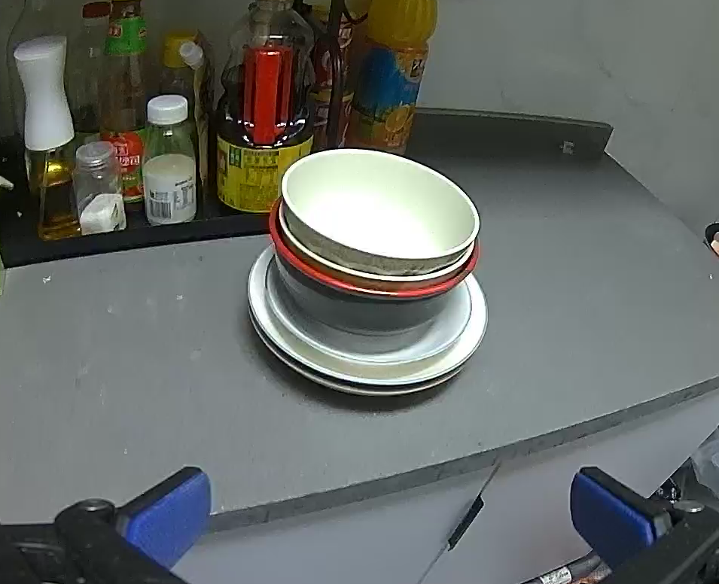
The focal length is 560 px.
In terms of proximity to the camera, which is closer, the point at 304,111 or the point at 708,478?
the point at 304,111

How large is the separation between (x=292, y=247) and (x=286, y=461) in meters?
0.153

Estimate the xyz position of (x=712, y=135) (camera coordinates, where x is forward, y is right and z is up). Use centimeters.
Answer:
(101.9, 76.5, 36.2)

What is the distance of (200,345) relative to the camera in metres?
0.457

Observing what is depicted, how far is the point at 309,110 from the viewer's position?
1.739ft

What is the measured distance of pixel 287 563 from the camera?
45.8 cm

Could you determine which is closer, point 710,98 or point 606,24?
point 606,24

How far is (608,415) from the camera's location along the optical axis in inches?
18.24

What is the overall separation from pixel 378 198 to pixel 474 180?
1.031 ft

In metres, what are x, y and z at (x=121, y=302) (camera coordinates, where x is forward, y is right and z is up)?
(0.478, -0.217, -0.006)

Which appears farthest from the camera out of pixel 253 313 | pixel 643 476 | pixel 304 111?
pixel 643 476

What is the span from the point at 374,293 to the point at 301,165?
132mm

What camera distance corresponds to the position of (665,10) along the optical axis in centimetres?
77.0

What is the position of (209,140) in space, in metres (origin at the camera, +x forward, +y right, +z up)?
(0.560, -0.158, 0.161)

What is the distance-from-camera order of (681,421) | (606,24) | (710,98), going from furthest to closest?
(710,98) → (606,24) → (681,421)

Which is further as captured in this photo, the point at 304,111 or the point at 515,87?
the point at 515,87

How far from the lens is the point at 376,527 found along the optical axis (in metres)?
0.469

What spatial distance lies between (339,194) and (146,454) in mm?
257

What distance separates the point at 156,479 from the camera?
1.175ft

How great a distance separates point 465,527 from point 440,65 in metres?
0.604

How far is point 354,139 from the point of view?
2.314 ft

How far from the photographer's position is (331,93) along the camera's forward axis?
500 mm

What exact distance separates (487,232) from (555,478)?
0.293 m
